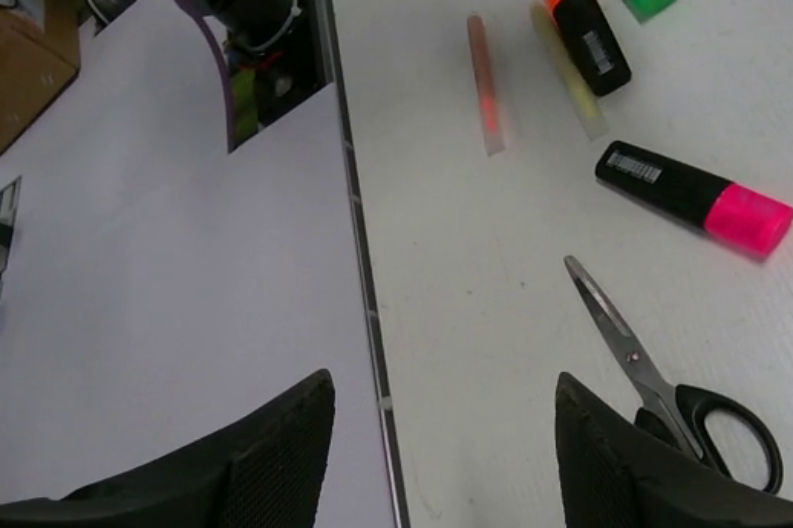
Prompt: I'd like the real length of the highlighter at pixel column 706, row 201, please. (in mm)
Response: 104 millimeters

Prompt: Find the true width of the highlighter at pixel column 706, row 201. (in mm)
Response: 26 millimeters

